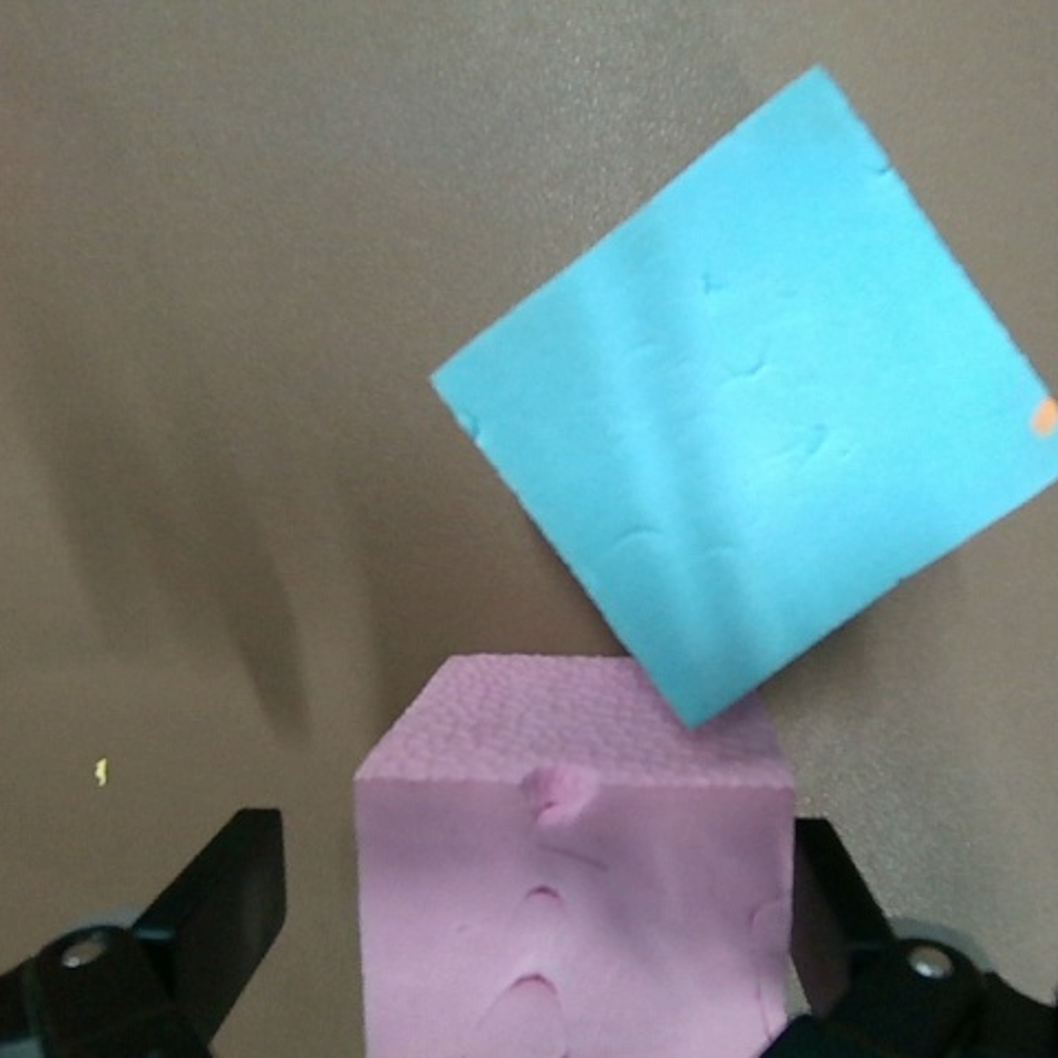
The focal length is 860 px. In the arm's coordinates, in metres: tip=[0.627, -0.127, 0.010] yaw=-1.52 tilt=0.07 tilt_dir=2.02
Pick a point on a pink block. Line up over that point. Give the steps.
Pink block: at (571, 880)
Going straight down, the gripper lands at: (535, 861)
Offset right in the picture ≈ 0.012 m
Offset up in the picture ≈ 0.023 m (measured parallel to the ground, though from here the point appears below the landing spot)
Picture right, in the arm's axes = (cos(yaw), sin(yaw)) = (cos(-1.52), sin(-1.52)) = (0.051, -0.999)
Picture up, in the arm's axes = (-sin(yaw), cos(yaw)) = (0.999, 0.051)
Move = offset right · picture right + offset up · picture up = 0.012 · (0.051, -0.999) + 0.023 · (0.999, 0.051) = (0.024, -0.011) m
New position = tip + move = (0.627, -0.127) + (0.024, -0.011) = (0.651, -0.138) m
Length of the move = √(0.024² + (-0.011)²) = 0.026 m
Lined up already (within 0.02 m)? 0.026 ≥ 0.02, so no
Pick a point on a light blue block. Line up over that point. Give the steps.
Light blue block: at (761, 474)
Going straight down, the gripper lands at: (535, 861)
Offset right in the picture ≈ 0.037 m
Offset up in the picture ≈ 0.076 m
Picture right, in the arm's axes = (cos(yaw), sin(yaw)) = (cos(-1.52), sin(-1.52)) = (0.051, -0.999)
Picture up, in the arm's axes = (-sin(yaw), cos(yaw)) = (0.999, 0.051)
Move = offset right · picture right + offset up · picture up = 0.037 · (0.051, -0.999) + 0.076 · (0.999, 0.051) = (0.078, -0.033) m
New position = tip + move = (0.627, -0.127) + (0.078, -0.033) = (0.705, -0.160) m
Length of the move = √(0.078² + (-0.033)²) = 0.085 m
Lined up already (within 0.02 m)? 0.085 ≥ 0.02, so no
